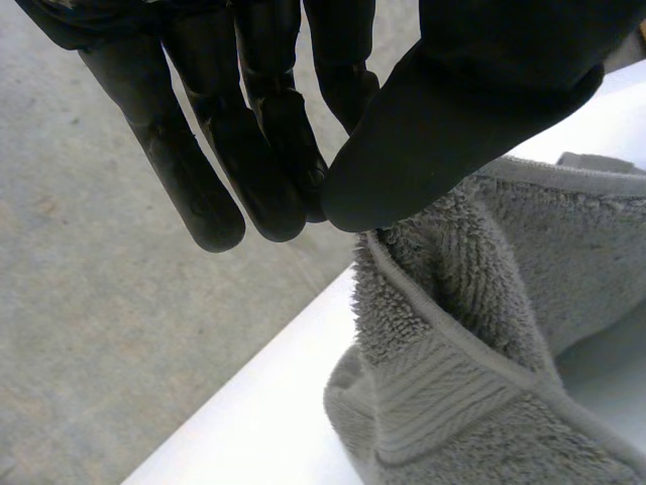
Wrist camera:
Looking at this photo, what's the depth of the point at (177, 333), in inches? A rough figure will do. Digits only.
27
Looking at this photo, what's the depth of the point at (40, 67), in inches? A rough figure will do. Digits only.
24
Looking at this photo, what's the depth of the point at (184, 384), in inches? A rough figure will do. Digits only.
27
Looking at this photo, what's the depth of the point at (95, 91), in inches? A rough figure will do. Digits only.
25
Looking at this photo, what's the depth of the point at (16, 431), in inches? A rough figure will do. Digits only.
23
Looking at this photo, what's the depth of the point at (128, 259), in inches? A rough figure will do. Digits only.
26
